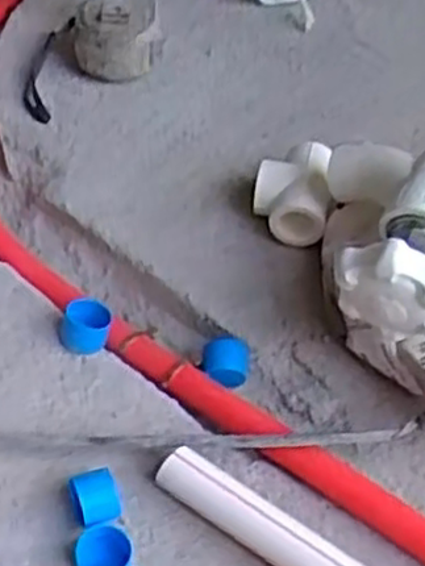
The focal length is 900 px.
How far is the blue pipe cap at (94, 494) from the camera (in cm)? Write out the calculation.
Opposite edges: (88, 470), (102, 524)
Real span ≈ 2.9 cm
Span in pixels = sqrt((102 - 88)^2 + (524 - 470)^2) = 56 px
Depth = focal length * real span / span in pixels = 900 * 2.9 / 56 = 46.6 cm
